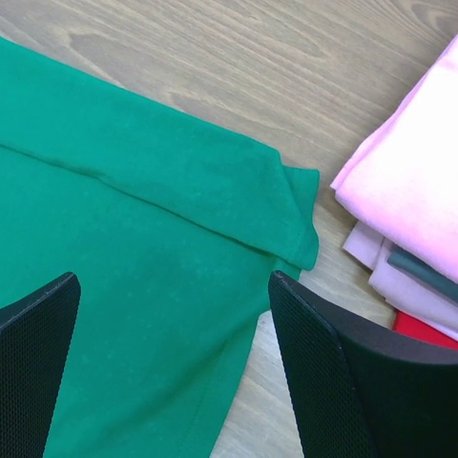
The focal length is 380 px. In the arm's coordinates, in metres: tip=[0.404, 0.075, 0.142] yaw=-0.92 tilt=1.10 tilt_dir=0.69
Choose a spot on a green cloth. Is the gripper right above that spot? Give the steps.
Green cloth: at (28, 171)
Where the gripper would land: (190, 296)
Error right in the image ~ -0.128 m
Error up in the image ~ 0.100 m
Image right, in the arm's axes = (cos(yaw), sin(yaw)) = (cos(-0.92), sin(-0.92)) = (0.606, -0.796)
Image up, in the arm's axes = (-sin(yaw), cos(yaw)) = (0.796, 0.606)
Move = error right * image right + error up * image up = -0.128 * (0.606, -0.796) + 0.100 * (0.796, 0.606) = (0.002, 0.162) m
New position = tip + move = (0.404, 0.075) + (0.002, 0.162) = (0.406, 0.237) m
Length of the move = sqrt(0.002**2 + 0.162**2) = 0.162 m
Lined up (within 0.02 m)? 0.162 >= 0.02, so no
